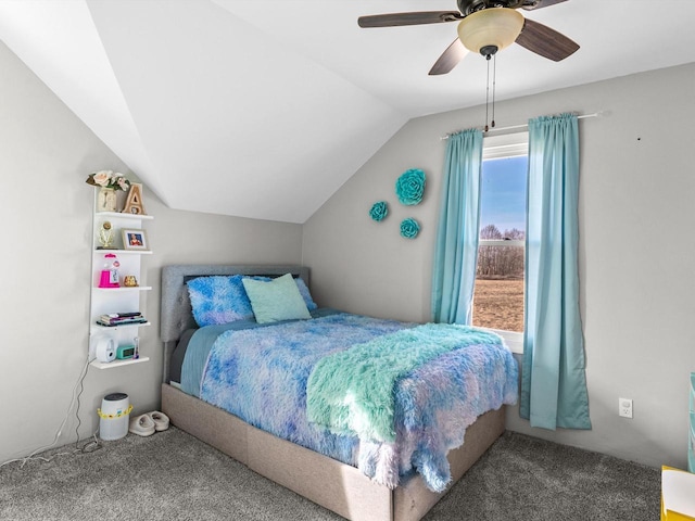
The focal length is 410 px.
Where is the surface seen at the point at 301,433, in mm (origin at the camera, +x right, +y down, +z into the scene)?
(-227, 852, 2006)

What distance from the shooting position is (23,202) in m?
2.32

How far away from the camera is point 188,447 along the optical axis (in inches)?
99.6

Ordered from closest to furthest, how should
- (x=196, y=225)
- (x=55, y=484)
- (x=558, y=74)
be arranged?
(x=55, y=484) → (x=558, y=74) → (x=196, y=225)

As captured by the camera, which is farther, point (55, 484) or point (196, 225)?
point (196, 225)

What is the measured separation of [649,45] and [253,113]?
7.68 ft

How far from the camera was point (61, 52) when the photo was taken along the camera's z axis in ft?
6.89

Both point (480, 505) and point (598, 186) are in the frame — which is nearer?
point (480, 505)

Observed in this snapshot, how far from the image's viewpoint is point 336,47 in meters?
2.36

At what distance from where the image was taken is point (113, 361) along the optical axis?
263cm

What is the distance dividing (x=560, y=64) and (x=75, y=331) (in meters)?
3.43

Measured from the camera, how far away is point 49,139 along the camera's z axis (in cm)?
243

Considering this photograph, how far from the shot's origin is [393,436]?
5.32 feet

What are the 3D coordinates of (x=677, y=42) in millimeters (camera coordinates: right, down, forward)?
(1775, -1173, 2195)

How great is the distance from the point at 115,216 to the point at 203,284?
2.43 ft

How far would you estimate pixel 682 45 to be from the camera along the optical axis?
2.21 m

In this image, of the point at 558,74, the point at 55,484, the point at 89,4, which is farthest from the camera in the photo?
the point at 558,74

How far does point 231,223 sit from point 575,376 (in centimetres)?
286

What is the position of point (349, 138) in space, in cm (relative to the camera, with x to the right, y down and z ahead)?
(1, -103, 343)

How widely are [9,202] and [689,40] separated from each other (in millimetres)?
3795

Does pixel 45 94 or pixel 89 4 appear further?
pixel 45 94

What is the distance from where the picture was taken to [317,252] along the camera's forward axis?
13.6 ft

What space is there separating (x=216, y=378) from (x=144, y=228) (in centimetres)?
121
